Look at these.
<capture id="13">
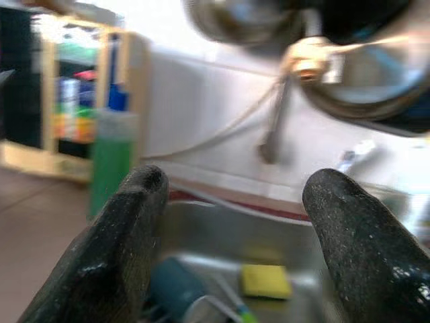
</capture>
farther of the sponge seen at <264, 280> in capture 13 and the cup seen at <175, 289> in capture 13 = The sponge.
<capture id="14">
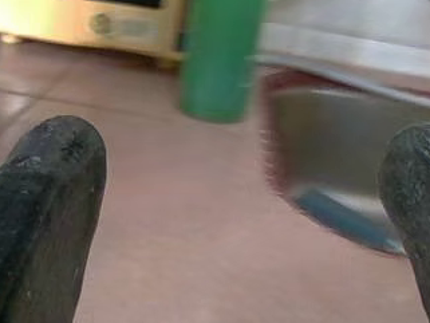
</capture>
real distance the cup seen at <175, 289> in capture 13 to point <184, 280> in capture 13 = 0.8in.
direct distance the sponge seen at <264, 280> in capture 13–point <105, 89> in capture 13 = 18.6in.
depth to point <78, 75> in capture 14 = 18.6in.
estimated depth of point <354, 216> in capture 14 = 20.3in.
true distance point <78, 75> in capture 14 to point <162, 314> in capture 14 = 11.5in.
